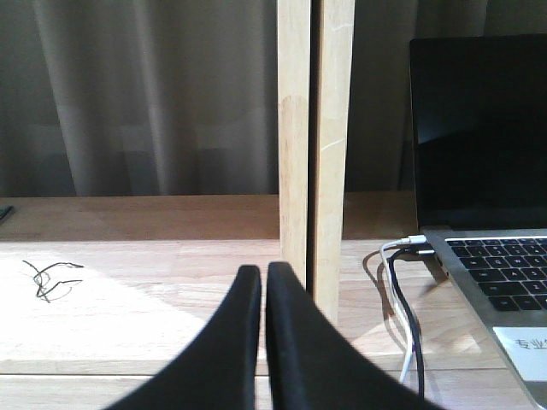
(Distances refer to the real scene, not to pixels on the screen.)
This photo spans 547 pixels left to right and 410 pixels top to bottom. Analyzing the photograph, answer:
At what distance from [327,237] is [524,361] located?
0.169m

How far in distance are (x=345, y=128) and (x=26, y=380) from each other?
306mm

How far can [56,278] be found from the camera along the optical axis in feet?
1.398

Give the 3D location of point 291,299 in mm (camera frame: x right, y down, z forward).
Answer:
(6, 25, 94)

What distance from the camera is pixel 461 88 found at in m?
0.482

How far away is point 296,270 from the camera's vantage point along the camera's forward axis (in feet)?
0.960

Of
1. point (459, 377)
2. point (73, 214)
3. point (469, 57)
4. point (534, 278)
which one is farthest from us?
point (73, 214)

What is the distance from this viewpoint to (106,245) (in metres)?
0.484

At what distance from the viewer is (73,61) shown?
1.961ft

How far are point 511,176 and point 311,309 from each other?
470 mm

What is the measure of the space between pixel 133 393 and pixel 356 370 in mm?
34

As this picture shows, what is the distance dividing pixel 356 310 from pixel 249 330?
0.314 meters

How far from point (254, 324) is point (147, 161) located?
61.0 cm

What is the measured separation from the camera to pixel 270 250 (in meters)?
0.463

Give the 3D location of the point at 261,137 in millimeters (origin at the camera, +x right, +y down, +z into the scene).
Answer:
(-2, -77, 644)

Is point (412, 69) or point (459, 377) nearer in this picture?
point (459, 377)

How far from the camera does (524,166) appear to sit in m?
0.476

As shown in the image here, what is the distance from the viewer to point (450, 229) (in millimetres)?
467

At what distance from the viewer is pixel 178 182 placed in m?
0.671

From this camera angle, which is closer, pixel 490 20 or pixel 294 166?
pixel 294 166

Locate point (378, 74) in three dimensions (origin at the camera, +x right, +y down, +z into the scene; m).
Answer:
(0.163, -0.161, 0.600)

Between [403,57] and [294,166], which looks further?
[403,57]

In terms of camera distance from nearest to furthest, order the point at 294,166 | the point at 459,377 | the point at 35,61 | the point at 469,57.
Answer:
the point at 294,166 → the point at 459,377 → the point at 469,57 → the point at 35,61
